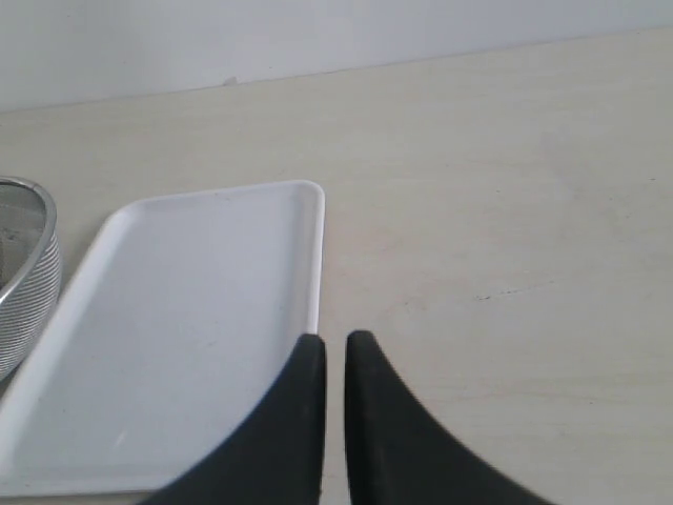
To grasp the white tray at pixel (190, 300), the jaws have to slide left.
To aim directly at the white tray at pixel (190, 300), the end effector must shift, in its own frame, down.
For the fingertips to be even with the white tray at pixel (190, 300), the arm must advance 0.24 m.
